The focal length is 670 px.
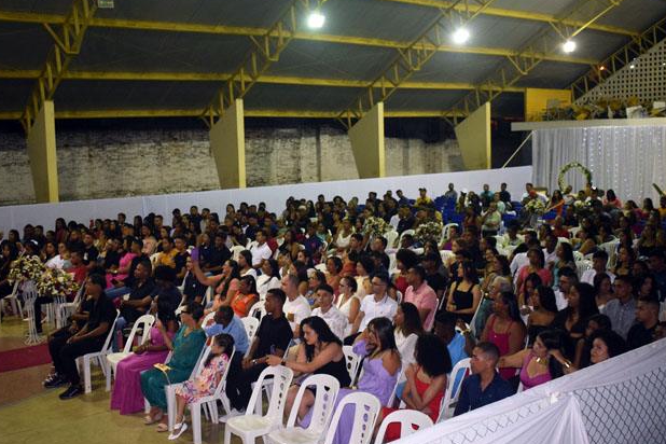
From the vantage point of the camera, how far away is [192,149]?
1994 centimetres

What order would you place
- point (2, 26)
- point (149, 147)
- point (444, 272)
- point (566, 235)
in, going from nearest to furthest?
point (444, 272) → point (566, 235) → point (2, 26) → point (149, 147)

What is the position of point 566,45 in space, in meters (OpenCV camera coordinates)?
(6.51, -4.92, 18.79)

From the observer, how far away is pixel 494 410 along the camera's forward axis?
235 centimetres

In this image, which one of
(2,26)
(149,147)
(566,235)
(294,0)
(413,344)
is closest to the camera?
(413,344)

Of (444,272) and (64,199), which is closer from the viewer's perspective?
(444,272)

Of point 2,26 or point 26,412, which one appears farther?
point 2,26

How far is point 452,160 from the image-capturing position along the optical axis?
25509 mm

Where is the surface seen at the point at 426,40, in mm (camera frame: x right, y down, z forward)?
(2618, -5107, 18829)

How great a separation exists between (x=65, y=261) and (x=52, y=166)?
6488 millimetres

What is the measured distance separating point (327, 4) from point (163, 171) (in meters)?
7.19

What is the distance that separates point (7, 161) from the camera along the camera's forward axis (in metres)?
16.9

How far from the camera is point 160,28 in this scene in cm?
1408

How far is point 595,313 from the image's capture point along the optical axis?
5289 mm

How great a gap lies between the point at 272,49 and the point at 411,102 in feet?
24.3

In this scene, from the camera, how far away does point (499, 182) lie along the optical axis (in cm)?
2178

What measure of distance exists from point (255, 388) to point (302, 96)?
1600 centimetres

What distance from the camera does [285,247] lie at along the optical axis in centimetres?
917

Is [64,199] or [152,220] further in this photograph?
[64,199]

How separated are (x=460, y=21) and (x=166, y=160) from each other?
910cm

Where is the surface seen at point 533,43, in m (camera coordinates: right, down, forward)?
(6.41, -5.69, 21.44)

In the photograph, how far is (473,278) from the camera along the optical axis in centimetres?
645

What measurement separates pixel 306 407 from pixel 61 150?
15.2 meters
